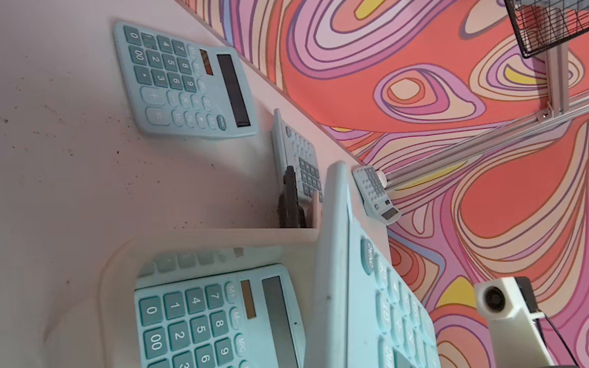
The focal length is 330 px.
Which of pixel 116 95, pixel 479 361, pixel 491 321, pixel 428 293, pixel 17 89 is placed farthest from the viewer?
pixel 428 293

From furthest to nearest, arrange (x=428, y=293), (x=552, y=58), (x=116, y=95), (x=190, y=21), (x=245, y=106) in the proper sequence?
(x=428, y=293) > (x=552, y=58) > (x=190, y=21) > (x=245, y=106) > (x=116, y=95)

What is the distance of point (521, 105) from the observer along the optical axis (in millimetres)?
702

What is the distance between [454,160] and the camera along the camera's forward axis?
820mm

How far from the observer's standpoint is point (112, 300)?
0.160m

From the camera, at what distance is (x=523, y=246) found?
647 millimetres

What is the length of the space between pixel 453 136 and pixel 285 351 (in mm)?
689

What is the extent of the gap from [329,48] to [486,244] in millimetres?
525

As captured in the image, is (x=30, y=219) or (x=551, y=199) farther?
(x=551, y=199)

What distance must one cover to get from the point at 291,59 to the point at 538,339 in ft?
1.762

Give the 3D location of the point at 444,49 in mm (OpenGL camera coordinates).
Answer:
(280, 232, -597)

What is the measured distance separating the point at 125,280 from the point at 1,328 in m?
0.142

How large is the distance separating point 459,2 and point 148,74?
475mm

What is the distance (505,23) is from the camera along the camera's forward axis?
551 millimetres

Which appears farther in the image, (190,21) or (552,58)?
(552,58)

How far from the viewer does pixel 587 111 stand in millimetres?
656

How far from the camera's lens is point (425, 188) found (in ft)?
2.815

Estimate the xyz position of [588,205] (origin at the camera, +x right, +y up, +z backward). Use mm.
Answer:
(600, -39, -594)

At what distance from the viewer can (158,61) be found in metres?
0.404

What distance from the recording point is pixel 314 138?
663mm

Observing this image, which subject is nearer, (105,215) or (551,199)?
(105,215)

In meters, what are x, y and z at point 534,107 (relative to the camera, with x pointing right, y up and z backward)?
(0.556, 0.166, -0.708)

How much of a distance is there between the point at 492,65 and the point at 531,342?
0.554 metres
